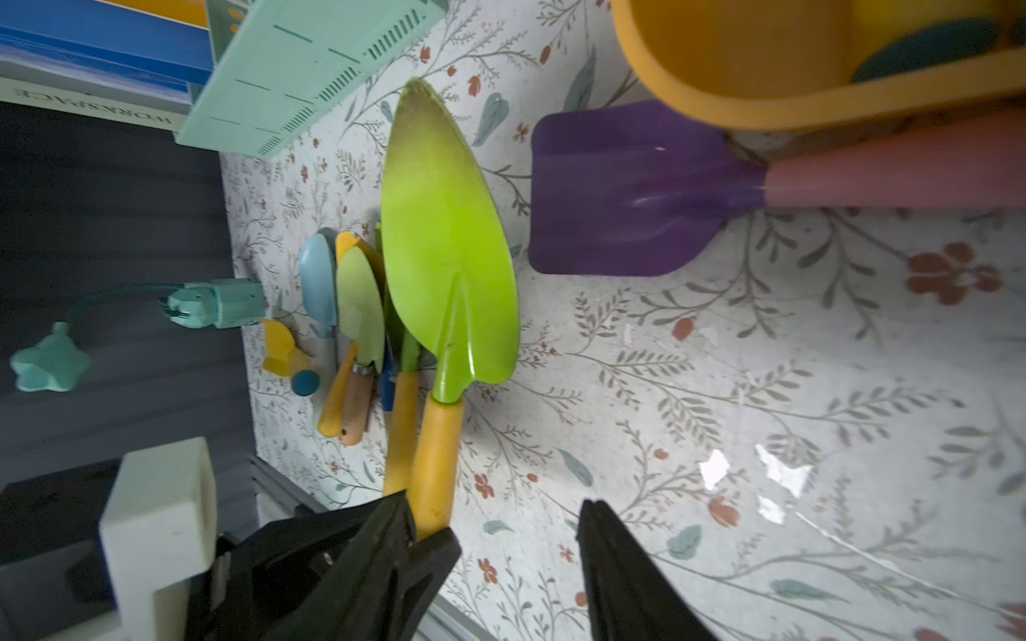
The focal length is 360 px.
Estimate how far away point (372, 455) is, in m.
0.368
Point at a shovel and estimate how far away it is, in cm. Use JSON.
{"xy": [447, 252], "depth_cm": 14.5}
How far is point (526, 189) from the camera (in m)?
0.215
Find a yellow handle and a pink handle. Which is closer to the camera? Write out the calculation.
Yellow handle: at (433, 482), depth ≈ 17.3 cm
Pink handle: at (920, 170), depth ≈ 10.3 cm
Compare the depths: 10.3 < 17.3
Answer: pink handle
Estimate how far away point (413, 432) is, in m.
0.282
